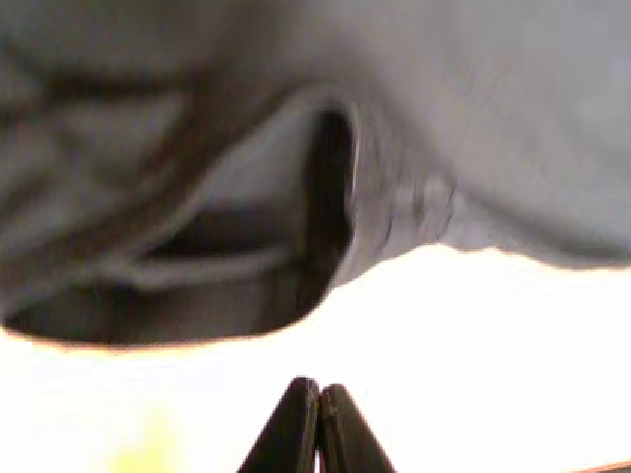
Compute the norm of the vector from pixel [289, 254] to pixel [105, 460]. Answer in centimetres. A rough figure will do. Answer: Approx. 15 centimetres
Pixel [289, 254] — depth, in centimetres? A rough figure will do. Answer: Approx. 18 centimetres
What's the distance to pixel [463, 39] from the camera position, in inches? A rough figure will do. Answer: Approx. 6 inches
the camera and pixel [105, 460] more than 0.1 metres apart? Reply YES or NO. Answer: YES
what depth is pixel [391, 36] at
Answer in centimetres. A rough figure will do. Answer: Approx. 15 centimetres
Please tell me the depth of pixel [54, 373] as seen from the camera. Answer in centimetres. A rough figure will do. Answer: Approx. 21 centimetres
